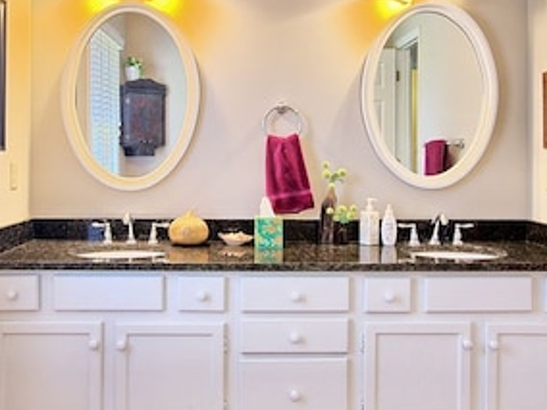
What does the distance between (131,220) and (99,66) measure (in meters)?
0.72

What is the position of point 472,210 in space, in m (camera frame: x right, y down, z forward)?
(0.94, 0.02, 2.90)

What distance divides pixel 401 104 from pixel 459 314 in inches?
40.0

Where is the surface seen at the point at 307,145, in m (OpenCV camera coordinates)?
(0.16, -0.28, 2.87)

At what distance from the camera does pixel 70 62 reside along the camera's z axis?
110 inches

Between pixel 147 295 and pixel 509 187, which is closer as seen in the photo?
pixel 147 295

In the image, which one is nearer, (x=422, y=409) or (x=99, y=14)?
(x=422, y=409)

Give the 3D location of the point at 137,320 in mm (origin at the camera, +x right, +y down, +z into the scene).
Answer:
(-511, 432, 2348)

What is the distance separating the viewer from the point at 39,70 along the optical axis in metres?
2.81

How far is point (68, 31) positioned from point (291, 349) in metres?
1.74

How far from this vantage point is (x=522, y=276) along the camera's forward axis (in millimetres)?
2370

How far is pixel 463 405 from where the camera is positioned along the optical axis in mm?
2376

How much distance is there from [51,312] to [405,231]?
1.57 metres

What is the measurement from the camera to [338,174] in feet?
9.10

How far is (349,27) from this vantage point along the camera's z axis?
2843 millimetres

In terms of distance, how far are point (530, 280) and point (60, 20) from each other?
230 centimetres

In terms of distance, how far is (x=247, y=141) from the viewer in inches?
112

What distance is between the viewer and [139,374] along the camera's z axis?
2351 millimetres

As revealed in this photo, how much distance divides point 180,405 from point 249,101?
53.0 inches

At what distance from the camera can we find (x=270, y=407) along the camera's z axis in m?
2.37
